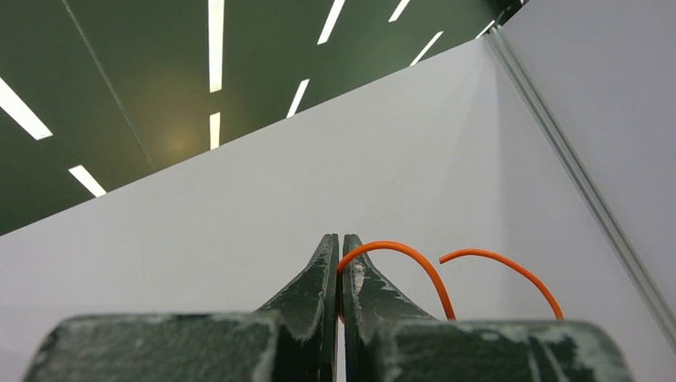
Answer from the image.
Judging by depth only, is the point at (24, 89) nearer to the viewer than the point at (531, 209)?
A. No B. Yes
A
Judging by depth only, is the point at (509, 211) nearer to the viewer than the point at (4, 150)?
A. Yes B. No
A
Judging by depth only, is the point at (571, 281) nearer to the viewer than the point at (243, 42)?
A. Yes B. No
A
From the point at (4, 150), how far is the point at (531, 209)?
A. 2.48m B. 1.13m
A
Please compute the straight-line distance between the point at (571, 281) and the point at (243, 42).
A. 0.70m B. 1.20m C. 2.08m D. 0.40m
C
